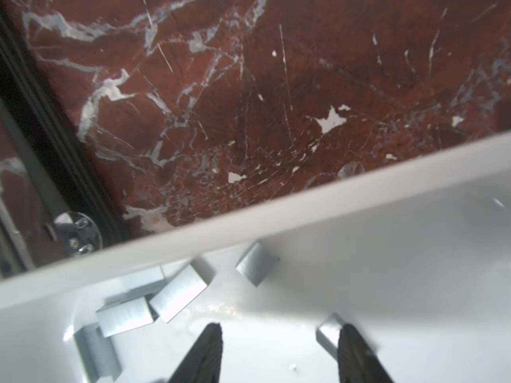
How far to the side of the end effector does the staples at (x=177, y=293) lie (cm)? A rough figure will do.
4cm to the left
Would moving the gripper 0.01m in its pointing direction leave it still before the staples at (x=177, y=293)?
yes
